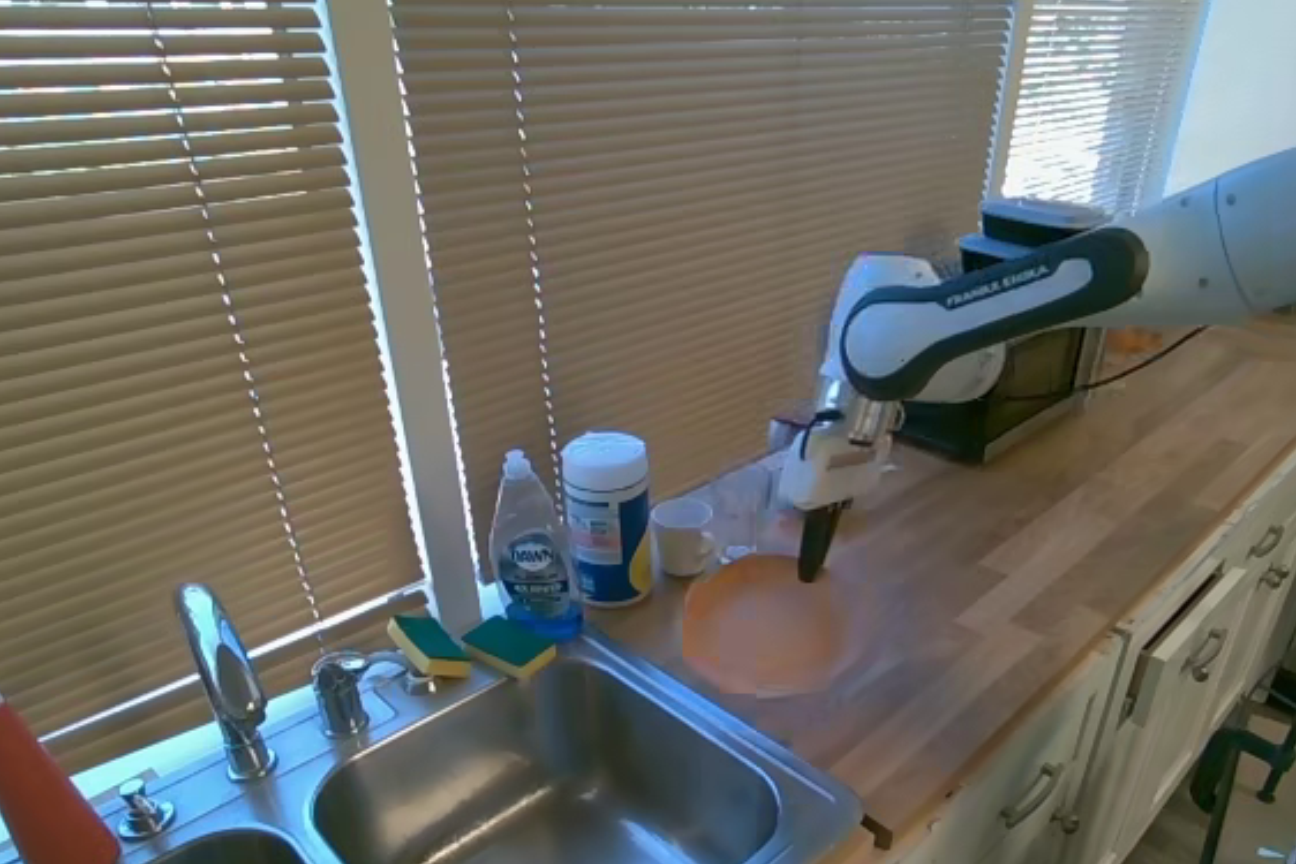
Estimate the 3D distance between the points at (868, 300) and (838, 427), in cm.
16.0
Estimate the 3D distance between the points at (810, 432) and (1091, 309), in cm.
27.7
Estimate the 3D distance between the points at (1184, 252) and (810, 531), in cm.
44.8
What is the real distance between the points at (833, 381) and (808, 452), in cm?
8.8
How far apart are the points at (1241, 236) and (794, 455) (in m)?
0.409
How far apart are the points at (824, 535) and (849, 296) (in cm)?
25.3
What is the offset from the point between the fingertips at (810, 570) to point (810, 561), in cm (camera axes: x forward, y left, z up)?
-1.3, 0.2, 1.1
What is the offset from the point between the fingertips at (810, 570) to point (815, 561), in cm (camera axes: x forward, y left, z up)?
-1.6, -0.3, 1.1
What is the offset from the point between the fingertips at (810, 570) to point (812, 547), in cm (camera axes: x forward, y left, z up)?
-2.1, 0.0, 2.6
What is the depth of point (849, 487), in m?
1.000
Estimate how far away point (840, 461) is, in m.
0.960
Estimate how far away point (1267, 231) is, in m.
0.652
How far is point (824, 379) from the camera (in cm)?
95.7
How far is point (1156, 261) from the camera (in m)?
0.695
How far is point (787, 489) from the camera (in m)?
0.927
